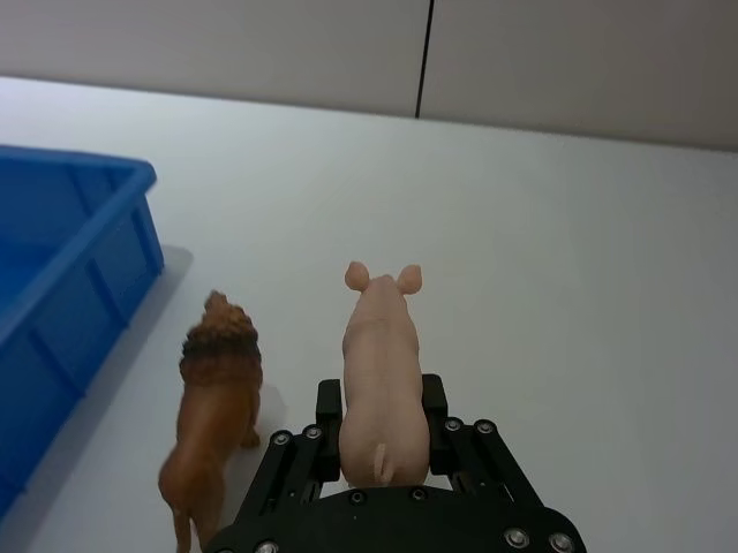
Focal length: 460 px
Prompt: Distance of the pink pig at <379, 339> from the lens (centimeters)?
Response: 15.9 centimeters

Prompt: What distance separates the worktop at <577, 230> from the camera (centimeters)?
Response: 37.4 centimeters

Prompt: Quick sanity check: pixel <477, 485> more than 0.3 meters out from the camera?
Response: no

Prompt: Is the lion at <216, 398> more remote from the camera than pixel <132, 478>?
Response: no

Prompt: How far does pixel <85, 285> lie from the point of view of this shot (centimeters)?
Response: 22.2 centimeters

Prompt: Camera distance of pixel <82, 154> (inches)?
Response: 10.5 inches

